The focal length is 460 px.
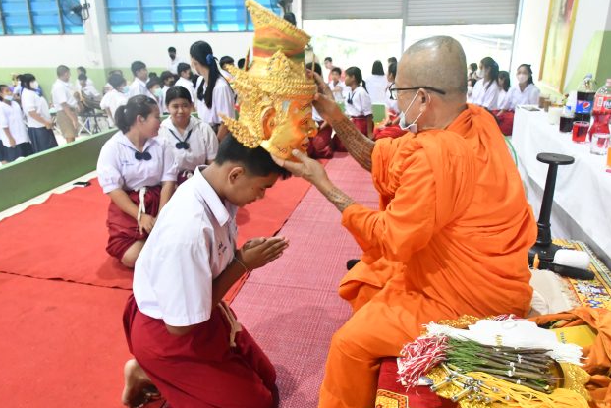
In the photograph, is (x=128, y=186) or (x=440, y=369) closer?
(x=440, y=369)

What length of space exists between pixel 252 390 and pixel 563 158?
6.99 feet

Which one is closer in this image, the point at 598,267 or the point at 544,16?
the point at 598,267

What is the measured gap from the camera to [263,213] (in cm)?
451

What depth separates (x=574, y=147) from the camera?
2.99 meters

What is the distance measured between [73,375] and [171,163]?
5.46ft

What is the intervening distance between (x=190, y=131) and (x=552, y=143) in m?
2.86

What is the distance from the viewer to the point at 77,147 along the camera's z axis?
18.8 ft

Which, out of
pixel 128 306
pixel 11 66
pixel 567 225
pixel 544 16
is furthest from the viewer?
pixel 11 66

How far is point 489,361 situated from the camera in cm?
133

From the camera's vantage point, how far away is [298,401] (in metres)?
2.18

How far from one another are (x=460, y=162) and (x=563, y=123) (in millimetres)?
2439

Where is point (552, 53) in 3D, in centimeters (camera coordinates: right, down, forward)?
(393, -239, 726)

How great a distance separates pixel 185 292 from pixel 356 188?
13.3 ft

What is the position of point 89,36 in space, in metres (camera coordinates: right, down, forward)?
(-5.54, -4.29, 11.72)

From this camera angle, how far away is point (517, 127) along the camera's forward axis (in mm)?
4735

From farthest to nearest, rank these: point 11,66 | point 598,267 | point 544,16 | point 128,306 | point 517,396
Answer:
point 11,66 → point 544,16 → point 598,267 → point 128,306 → point 517,396

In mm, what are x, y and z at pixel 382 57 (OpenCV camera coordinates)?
(1992, -3782, 11797)

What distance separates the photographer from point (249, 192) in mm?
1665

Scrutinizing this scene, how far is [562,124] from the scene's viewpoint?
3.46 m

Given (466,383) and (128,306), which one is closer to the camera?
(466,383)

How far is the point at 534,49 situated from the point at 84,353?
934 centimetres

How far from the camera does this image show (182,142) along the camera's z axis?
3844 mm
